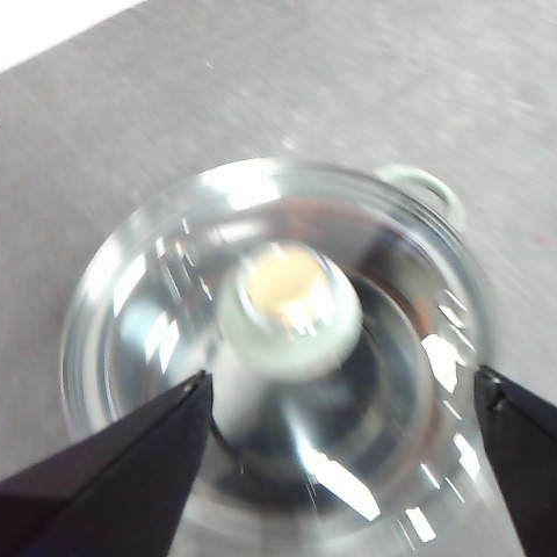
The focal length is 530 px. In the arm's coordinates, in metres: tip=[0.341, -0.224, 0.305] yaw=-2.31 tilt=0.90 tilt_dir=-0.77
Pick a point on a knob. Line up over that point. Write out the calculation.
Knob: at (289, 306)
Spot straight below the gripper: (329, 525)
Offset right in the picture ≈ -0.021 m
Offset up in the picture ≈ 0.071 m
Picture right, in the arm's axes = (cos(yaw), sin(yaw)) = (cos(-2.31), sin(-2.31)) = (-0.674, -0.739)
Picture up, in the arm's axes = (-sin(yaw), cos(yaw)) = (0.739, -0.674)
Move = offset right × picture right + offset up × picture up = -0.021 × (-0.674, -0.739) + 0.071 × (0.739, -0.674) = (0.067, -0.032) m
Goal = tip + move = (0.341, -0.224) + (0.067, -0.032) = (0.408, -0.256) m
Length of the move = √(0.067² + (-0.032)²) = 0.074 m
Already lined up (within 0.02 m)? 0.074 ≥ 0.02, so no
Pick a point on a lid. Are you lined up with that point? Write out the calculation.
Lid: at (139, 302)
Spot straight below the gripper: (329, 525)
Offset right in the picture ≈ -0.117 m
Offset up in the picture ≈ 0.109 m
Picture right, in the arm's axes = (cos(yaw), sin(yaw)) = (cos(-2.31), sin(-2.31)) = (-0.674, -0.739)
Picture up, in the arm's axes = (-sin(yaw), cos(yaw)) = (0.739, -0.674)
Move = offset right × picture right + offset up × picture up = -0.117 × (-0.674, -0.739) + 0.109 × (0.739, -0.674) = (0.159, 0.013) m
Goal = tip + move = (0.341, -0.224) + (0.159, 0.013) = (0.500, -0.211) m
Length of the move = √(0.159² + 0.013²) = 0.160 m
Lined up (within 0.02 m)? 0.160 ≥ 0.02, so no
